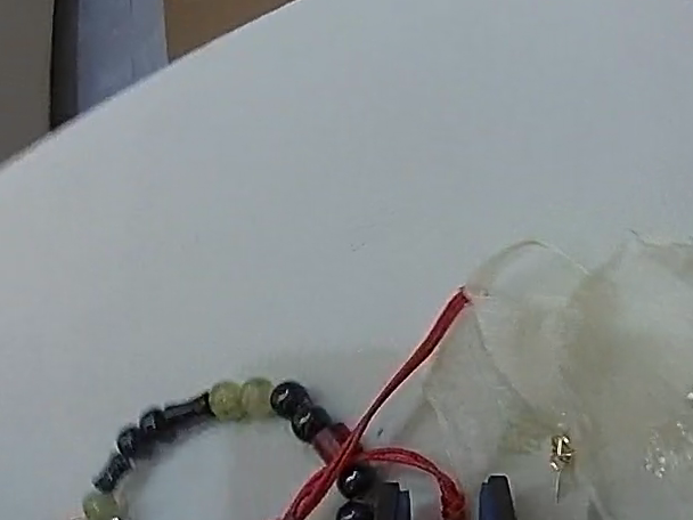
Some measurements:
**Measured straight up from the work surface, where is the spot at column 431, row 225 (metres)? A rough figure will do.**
Its height is 0.00 metres.

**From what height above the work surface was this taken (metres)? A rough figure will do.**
It's 0.13 metres up.

